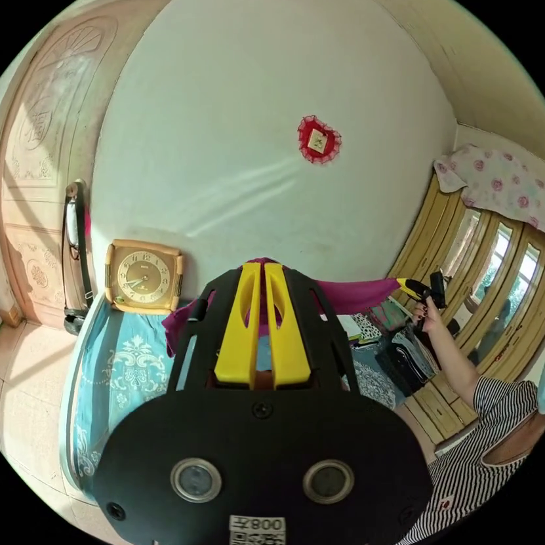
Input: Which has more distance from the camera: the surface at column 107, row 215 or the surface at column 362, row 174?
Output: surface at column 362, row 174
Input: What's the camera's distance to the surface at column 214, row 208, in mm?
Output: 870
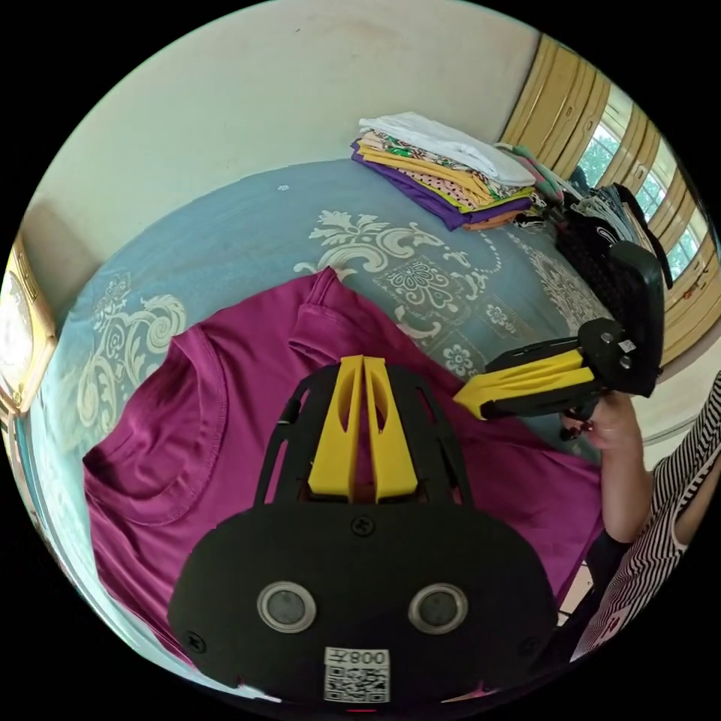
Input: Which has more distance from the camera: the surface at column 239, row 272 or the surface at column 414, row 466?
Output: surface at column 239, row 272
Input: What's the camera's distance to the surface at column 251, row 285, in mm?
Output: 229
